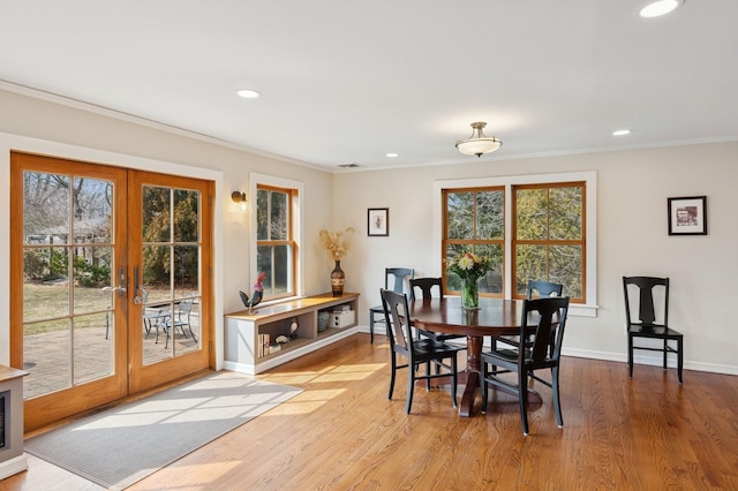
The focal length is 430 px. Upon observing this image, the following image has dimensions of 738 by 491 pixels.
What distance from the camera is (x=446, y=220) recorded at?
578cm

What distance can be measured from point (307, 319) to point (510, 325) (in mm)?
2845

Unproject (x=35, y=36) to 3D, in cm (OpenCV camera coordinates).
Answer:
(-169, -106, 216)

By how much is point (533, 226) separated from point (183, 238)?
3998 millimetres

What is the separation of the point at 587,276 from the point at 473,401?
2.40 m

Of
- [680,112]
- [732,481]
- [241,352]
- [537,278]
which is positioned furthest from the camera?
[537,278]

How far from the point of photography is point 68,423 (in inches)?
123

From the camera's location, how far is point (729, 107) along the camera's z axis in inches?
132

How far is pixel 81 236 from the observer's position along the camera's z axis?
11.0 feet

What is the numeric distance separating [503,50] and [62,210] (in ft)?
10.7

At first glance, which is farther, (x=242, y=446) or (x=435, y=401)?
(x=435, y=401)

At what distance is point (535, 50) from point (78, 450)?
12.0 ft

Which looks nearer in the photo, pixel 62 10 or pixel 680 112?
pixel 62 10

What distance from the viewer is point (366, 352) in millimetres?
5164

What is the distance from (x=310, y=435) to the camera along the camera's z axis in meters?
3.02

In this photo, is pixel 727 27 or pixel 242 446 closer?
pixel 727 27

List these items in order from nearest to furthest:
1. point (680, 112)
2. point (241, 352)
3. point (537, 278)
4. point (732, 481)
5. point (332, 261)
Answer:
point (732, 481)
point (680, 112)
point (241, 352)
point (537, 278)
point (332, 261)

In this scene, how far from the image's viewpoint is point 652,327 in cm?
436

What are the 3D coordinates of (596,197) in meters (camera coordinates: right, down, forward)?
(2.59, -0.55, 4.87)

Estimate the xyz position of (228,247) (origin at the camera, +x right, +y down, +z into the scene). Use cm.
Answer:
(-150, 2, 459)

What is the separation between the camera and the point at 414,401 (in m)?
3.66

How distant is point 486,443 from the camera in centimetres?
290

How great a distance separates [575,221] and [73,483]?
517 centimetres
